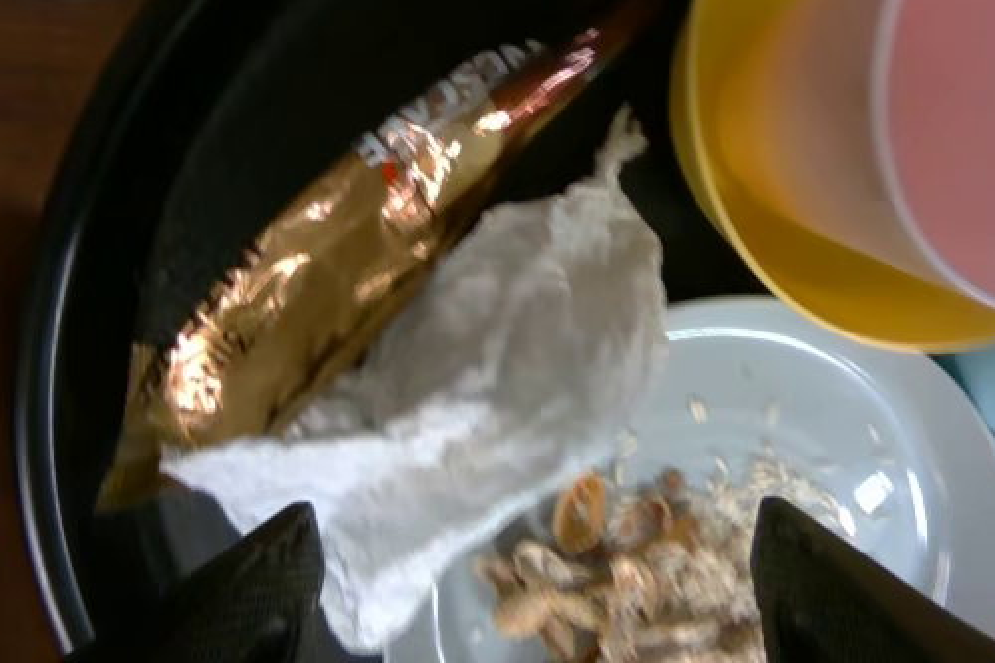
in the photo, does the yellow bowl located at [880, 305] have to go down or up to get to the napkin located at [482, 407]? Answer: down
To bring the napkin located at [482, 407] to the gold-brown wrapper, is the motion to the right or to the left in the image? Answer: left
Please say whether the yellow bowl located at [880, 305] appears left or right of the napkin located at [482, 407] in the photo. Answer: right
